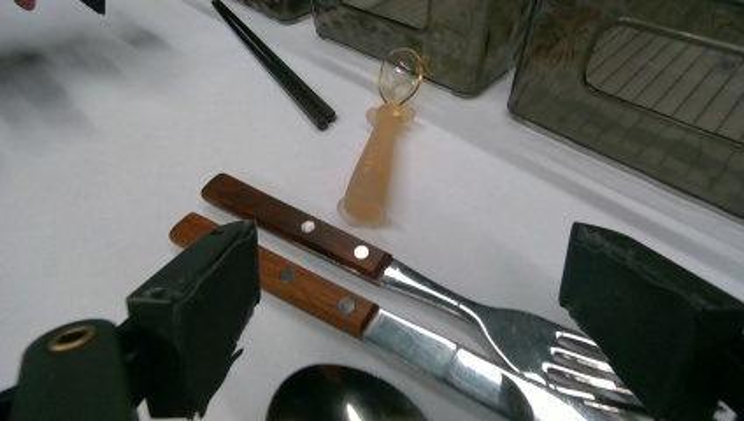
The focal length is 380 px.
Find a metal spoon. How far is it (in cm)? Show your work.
Position in the image: (346, 399)
Edges: (274, 392), (404, 392)
Size in the image = 404 - 274 = 130 px
Actual size: about 3.9 cm
Distance from the camera = focal length * actual size / size in the image = 380 * 3.9 / 130 = 11.4 cm
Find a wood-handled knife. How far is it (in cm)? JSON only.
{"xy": [351, 311], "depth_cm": 13.4}
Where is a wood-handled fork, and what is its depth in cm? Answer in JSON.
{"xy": [378, 264], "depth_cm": 14.7}
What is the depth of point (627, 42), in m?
0.15
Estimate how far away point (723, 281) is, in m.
0.14
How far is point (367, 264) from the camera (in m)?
0.15
